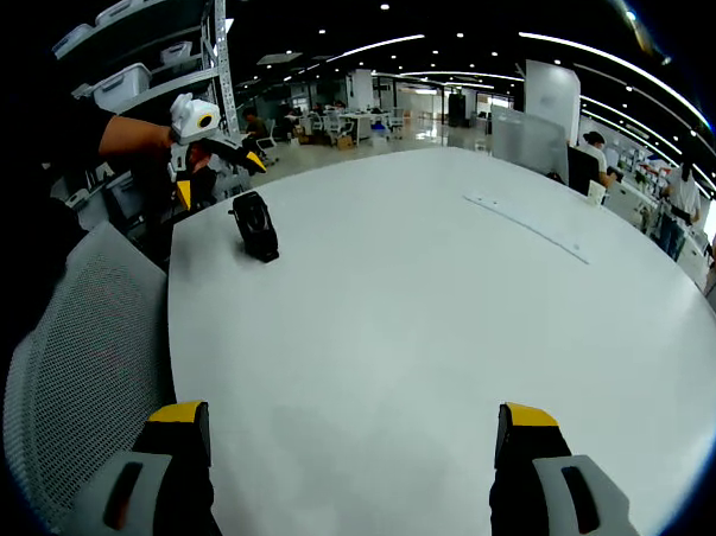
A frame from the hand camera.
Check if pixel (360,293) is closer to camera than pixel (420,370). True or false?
False
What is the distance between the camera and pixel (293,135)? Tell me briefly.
It's roughly 4771mm from the lens.
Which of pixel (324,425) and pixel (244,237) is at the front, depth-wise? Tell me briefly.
Pixel (324,425) is the nearer one.
